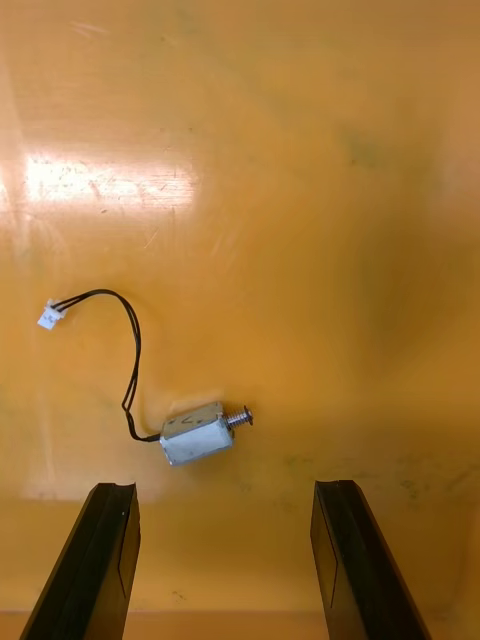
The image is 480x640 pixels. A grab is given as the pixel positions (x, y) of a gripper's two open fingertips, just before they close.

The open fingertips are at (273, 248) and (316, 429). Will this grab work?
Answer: No

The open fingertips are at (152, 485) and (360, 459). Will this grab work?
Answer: No

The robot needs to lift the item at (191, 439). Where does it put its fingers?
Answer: [[187, 379], [230, 466]]

